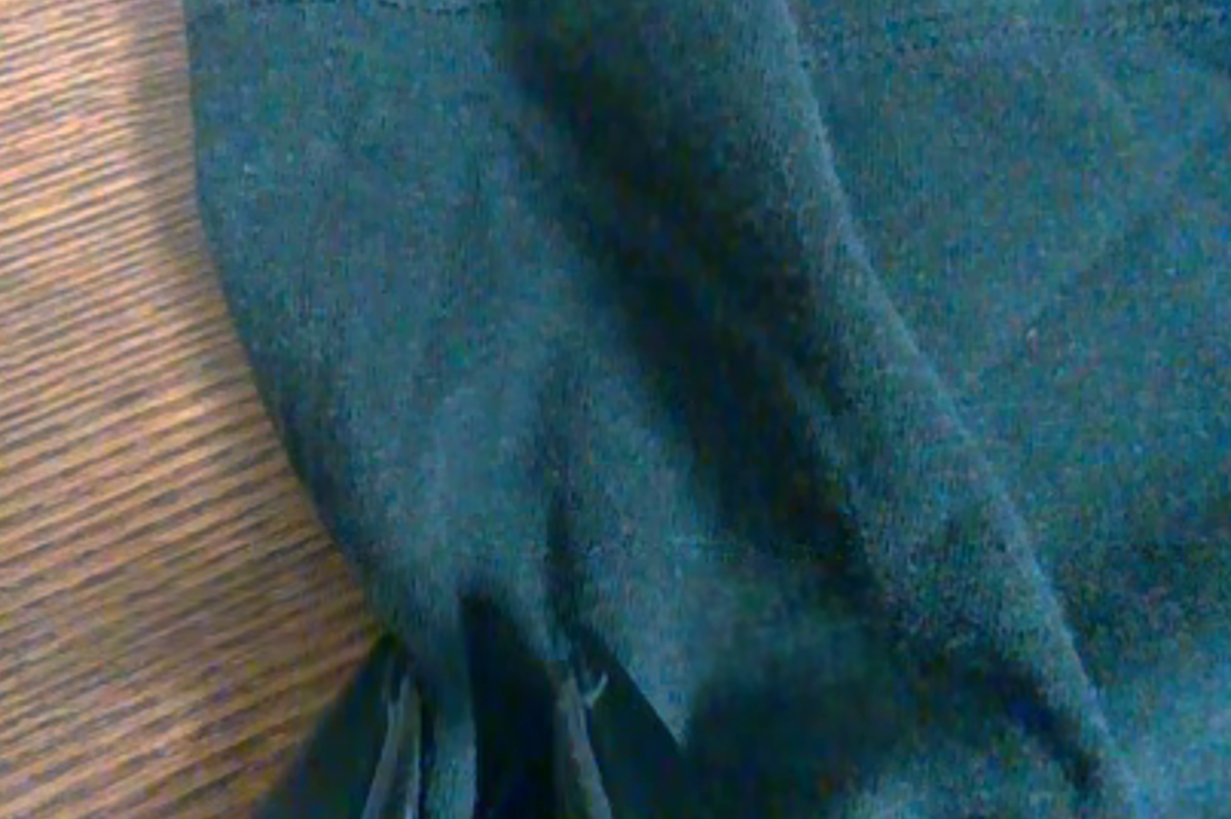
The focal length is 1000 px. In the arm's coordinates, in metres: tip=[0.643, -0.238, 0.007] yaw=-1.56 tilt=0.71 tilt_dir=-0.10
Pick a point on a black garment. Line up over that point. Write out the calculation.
Black garment: at (838, 197)
Going straight down, the gripper lands at: (482, 675)
Error right in the picture ≈ 0.038 m
Error up in the picture ≈ 0.052 m
Picture right, in the arm's axes = (cos(yaw), sin(yaw)) = (cos(-1.56), sin(-1.56)) = (0.011, -1.000)
Picture up, in the arm's axes = (-sin(yaw), cos(yaw)) = (1.000, 0.011)
Move = error right · picture right + error up · picture up = 0.038 · (0.011, -1.000) + 0.052 · (1.000, 0.011) = (0.052, -0.037) m
New position = tip + move = (0.643, -0.238) + (0.052, -0.037) = (0.695, -0.275) m
Distance to move = √(0.052² + (-0.037)²) = 0.064 m
Lined up to begin with (within 0.02 m)? 0.064 ≥ 0.02, so no
